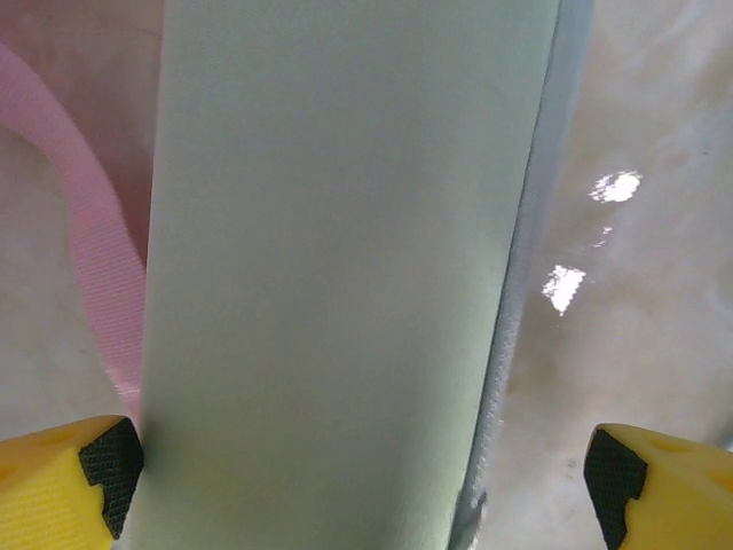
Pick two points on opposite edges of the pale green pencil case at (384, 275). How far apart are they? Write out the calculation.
Physical size: about 9.0 cm
Edges: (149, 261), (524, 284)
Size in pixels = sqrt((524 - 149)^2 + (284 - 261)^2) = 376 px
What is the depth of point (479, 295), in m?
0.087
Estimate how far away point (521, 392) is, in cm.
12.8
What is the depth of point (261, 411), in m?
0.090
